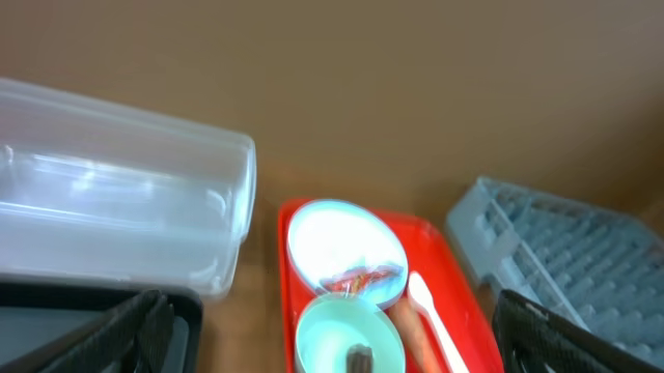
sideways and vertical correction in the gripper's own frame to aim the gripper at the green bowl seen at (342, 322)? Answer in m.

Right: 0.013 m, then down: 0.247 m.

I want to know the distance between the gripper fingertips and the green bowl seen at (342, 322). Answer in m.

0.329 m.

